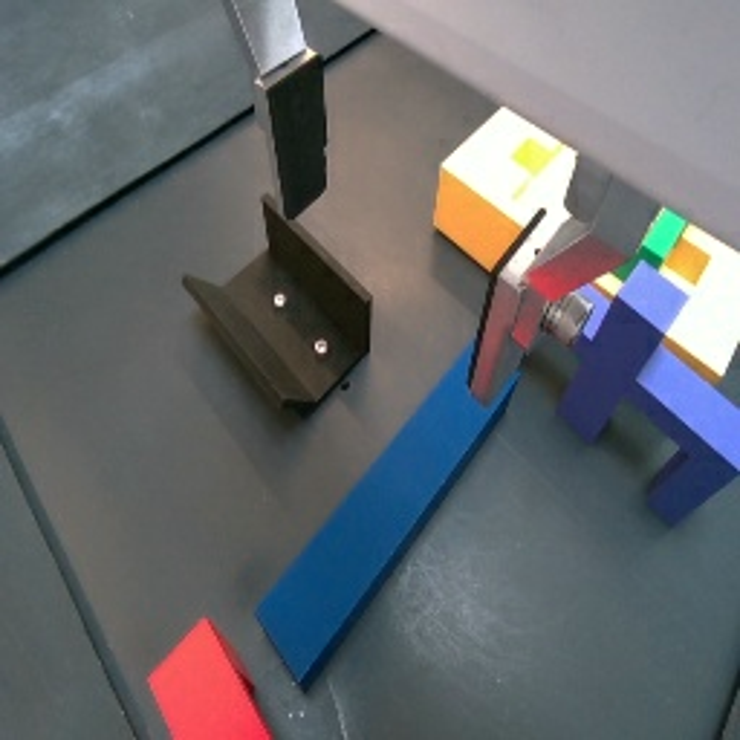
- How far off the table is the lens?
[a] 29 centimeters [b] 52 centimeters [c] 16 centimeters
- a
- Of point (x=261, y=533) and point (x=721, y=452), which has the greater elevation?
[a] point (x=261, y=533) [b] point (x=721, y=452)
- b
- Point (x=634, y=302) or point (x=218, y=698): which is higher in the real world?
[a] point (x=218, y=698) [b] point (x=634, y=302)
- b
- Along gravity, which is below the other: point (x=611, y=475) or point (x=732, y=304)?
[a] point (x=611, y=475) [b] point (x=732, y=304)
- a
